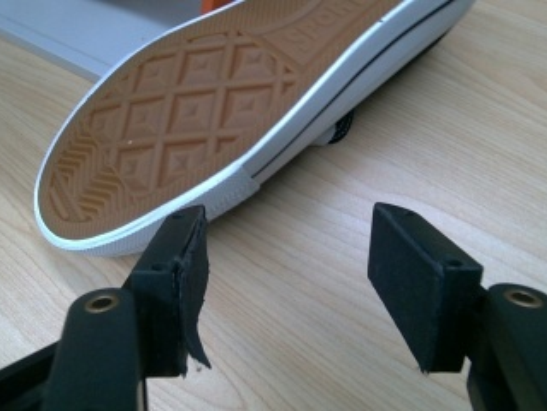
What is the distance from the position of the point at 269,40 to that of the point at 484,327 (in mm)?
137

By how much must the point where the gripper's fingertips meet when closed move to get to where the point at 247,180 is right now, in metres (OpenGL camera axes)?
(-0.015, 0.016, -0.036)

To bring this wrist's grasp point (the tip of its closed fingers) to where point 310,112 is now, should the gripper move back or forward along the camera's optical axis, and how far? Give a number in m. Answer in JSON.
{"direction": "forward", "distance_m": 0.035}

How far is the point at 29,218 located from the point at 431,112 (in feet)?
0.768

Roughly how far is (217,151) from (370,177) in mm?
92

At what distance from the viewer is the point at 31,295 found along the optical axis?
182 mm

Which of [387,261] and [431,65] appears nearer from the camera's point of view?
[387,261]

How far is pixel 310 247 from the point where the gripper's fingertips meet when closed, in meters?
0.076

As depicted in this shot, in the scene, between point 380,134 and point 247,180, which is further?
point 380,134

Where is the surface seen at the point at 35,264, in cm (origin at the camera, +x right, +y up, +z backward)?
(-12.5, -3.1, -18.9)

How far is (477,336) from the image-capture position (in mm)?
72

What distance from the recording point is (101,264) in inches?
7.36

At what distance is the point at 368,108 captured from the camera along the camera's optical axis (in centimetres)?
21.9

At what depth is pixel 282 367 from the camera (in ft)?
0.537

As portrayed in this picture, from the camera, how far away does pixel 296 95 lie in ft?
0.477

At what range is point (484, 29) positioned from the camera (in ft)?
0.786

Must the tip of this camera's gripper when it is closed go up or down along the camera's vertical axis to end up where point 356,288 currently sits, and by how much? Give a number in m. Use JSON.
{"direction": "down", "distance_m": 0.033}

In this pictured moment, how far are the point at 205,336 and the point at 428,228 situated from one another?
121mm

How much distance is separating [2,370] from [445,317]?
0.080 metres

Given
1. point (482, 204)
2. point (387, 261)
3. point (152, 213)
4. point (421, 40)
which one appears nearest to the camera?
point (387, 261)

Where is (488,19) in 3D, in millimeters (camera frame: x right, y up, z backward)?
(138, 120, -243)

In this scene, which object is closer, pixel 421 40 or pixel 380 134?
pixel 421 40

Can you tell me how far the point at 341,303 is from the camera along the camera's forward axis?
0.571ft

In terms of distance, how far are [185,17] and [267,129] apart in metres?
0.150

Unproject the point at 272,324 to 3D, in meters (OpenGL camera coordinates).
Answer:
(-0.001, -0.055, -0.171)

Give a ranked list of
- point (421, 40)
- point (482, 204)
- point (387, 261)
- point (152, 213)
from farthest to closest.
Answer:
point (482, 204) → point (421, 40) → point (152, 213) → point (387, 261)

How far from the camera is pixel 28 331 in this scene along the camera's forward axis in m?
0.175
